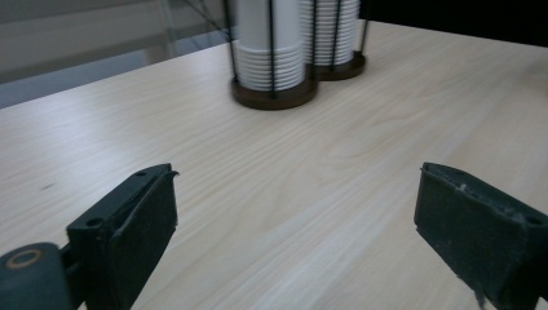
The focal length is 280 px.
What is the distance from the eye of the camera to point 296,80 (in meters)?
0.31

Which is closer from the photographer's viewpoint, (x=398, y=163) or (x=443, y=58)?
(x=398, y=163)

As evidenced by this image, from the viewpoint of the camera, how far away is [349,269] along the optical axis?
0.15 meters

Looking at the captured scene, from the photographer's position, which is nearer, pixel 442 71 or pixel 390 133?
pixel 390 133

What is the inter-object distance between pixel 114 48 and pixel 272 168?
60.68 inches

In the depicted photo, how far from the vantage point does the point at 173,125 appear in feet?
0.91

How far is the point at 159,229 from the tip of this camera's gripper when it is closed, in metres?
0.06

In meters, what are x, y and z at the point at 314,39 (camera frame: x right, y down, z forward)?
(0.044, -0.125, 0.301)

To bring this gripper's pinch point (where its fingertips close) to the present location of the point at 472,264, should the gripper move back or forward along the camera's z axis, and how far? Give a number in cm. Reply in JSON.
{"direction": "back", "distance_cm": 4.3}

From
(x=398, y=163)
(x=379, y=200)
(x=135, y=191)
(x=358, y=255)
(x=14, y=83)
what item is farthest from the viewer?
(x=14, y=83)

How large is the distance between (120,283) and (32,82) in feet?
5.46

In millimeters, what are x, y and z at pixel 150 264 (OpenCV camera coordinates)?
(-34, 30, 76)

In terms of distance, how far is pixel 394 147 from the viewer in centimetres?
23.8

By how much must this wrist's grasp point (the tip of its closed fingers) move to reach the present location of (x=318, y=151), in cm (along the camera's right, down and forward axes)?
(2.8, -1.0, 12.3)

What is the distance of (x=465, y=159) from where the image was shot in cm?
22.3

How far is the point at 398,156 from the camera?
0.749 feet

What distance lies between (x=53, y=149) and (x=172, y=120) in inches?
4.20

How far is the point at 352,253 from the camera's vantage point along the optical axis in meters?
0.16

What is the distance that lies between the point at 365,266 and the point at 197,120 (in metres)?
0.21

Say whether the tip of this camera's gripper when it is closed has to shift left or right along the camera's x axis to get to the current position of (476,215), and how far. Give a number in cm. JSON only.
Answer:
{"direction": "right", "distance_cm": 4.0}

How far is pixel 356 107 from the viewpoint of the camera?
0.30m

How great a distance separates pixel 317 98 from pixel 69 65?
1.49 m

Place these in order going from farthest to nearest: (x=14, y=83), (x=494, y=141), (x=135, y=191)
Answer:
(x=14, y=83) → (x=494, y=141) → (x=135, y=191)

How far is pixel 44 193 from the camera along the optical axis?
20.7cm

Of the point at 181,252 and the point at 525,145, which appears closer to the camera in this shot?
the point at 181,252

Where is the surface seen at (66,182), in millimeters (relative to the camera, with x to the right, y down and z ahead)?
(-160, 21, 215)

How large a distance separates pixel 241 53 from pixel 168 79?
135 millimetres
